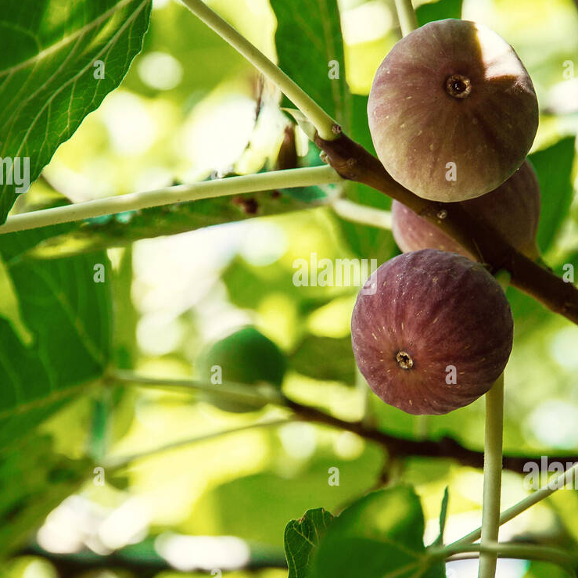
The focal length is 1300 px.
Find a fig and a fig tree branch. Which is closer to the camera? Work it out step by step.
Fig: pixel (452, 109), depth: about 32.3 cm
Fig tree branch: pixel (338, 423), depth: about 46.8 cm
Compare the depths: 32.3 < 46.8
Closer to the camera: fig
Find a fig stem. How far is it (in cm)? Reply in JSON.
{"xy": [117, 206], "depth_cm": 34.2}
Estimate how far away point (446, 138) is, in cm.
32.3
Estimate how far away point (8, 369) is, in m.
0.414
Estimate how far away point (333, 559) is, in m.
0.301
